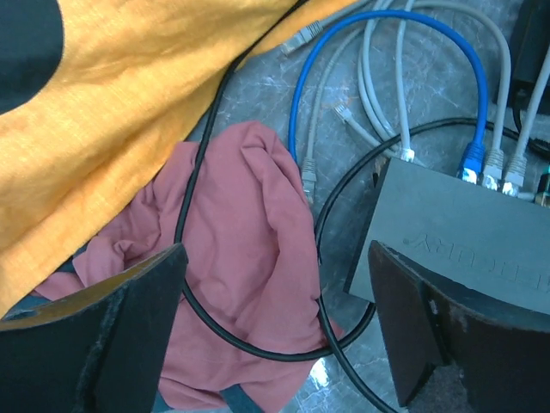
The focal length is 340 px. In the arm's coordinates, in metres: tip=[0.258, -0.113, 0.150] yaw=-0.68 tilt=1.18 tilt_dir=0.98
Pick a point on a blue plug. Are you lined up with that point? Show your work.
Blue plug: pixel (472, 163)
Going straight down, the gripper lands at: (305, 271)
Offset right in the image ≈ 0.121 m
Offset up in the image ≈ 0.075 m
Image right, in the arm's axes = (cos(yaw), sin(yaw)) = (cos(-0.68), sin(-0.68)) = (0.778, -0.629)
Image up, in the arm's axes = (-sin(yaw), cos(yaw)) = (0.629, 0.778)
Move = offset right × image right + offset up × image up = 0.121 × (0.778, -0.629) + 0.075 × (0.629, 0.778) = (0.141, -0.018) m
New position = tip + move = (0.258, -0.113) + (0.141, -0.018) = (0.399, -0.131) m
Distance to move = √(0.141² + (-0.018)²) = 0.142 m
Lined up (within 0.02 m)? 0.142 ≥ 0.02, so no
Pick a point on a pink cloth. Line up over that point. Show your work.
Pink cloth: pixel (250, 224)
Going straight down, the gripper lands at: (305, 271)
Offset right in the image ≈ -0.047 m
Offset up in the image ≈ 0.042 m
Image right, in the arm's axes = (cos(yaw), sin(yaw)) = (cos(-0.68), sin(-0.68)) = (0.778, -0.629)
Image up, in the arm's axes = (-sin(yaw), cos(yaw)) = (0.629, 0.778)
Move = offset right × image right + offset up × image up = -0.047 × (0.778, -0.629) + 0.042 × (0.629, 0.778) = (-0.010, 0.062) m
New position = tip + move = (0.258, -0.113) + (-0.010, 0.062) = (0.248, -0.051) m
Distance to move = √((-0.010)² + 0.062²) = 0.063 m
Lined up already (within 0.02 m)? 0.063 ≥ 0.02, so no
